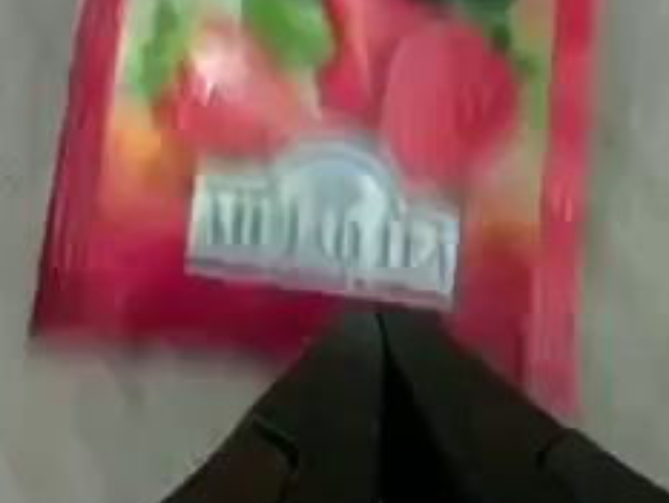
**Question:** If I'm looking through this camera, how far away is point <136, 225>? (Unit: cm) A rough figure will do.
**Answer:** 10cm

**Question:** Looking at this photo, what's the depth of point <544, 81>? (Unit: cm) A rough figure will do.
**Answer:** 11cm

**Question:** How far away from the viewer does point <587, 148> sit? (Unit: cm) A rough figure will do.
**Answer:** 12cm

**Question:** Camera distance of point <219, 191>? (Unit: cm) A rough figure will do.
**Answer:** 10cm

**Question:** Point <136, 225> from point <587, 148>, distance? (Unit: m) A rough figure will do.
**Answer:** 0.06m

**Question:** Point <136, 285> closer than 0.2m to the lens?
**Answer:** Yes

